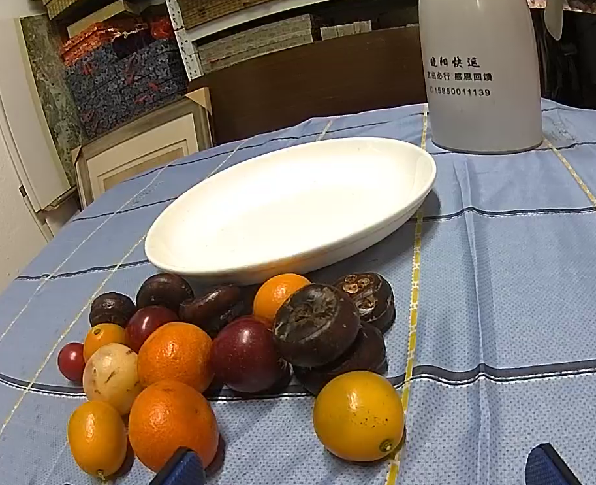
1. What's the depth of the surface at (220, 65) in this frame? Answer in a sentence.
The surface at (220, 65) lies at roughly 130.0 cm from the camera.
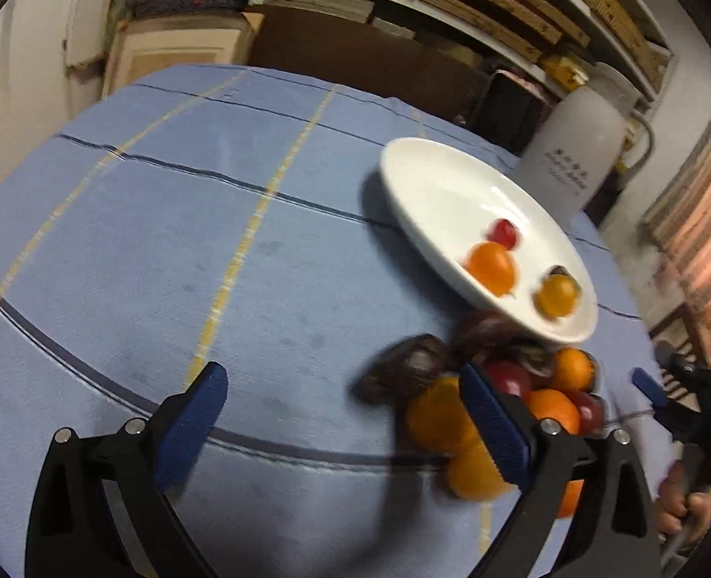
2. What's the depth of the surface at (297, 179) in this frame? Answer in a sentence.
The surface at (297, 179) lies at roughly 22.6 cm from the camera.
